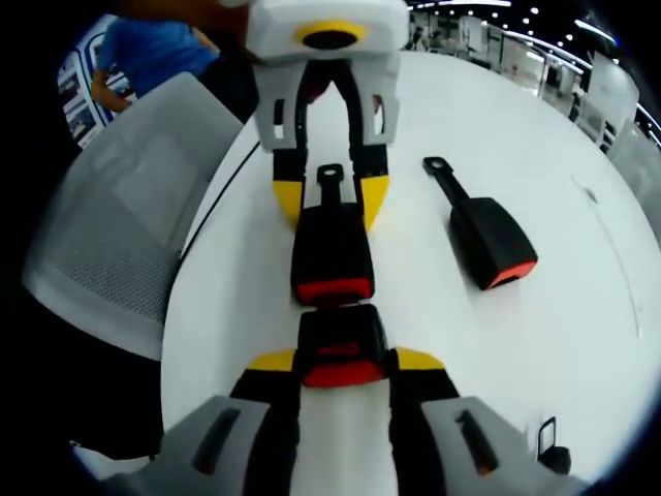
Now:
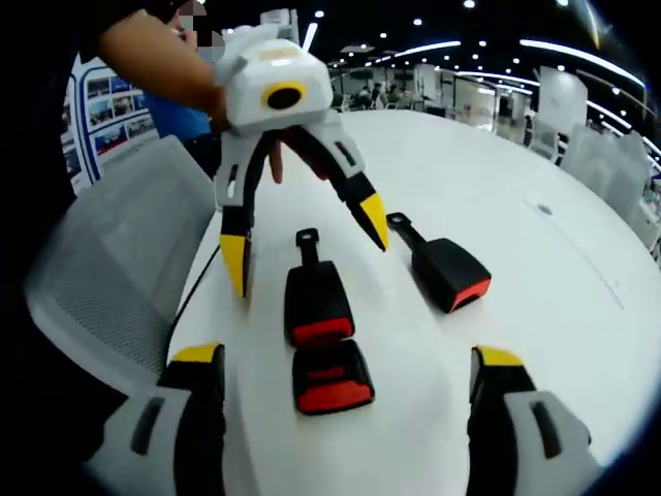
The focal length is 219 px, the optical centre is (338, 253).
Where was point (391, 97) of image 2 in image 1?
[434, 43]
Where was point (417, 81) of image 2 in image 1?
[462, 31]
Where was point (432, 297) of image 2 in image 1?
[468, 267]
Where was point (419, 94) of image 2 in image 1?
[464, 44]
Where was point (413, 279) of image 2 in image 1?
[449, 240]
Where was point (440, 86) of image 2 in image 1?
[487, 40]
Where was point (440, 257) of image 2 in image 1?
[484, 222]
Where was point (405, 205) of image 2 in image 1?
[447, 150]
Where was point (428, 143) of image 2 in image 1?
[473, 91]
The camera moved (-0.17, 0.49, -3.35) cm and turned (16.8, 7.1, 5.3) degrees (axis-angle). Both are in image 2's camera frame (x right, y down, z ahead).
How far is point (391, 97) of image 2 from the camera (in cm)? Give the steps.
In image 1: (434, 43)
Lens distortion: too large to triangulate
Estimated depth: about 443.9 cm
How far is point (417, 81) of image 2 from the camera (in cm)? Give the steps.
In image 1: (462, 31)
Lens distortion: too large to triangulate
Estimated depth: about 421.3 cm
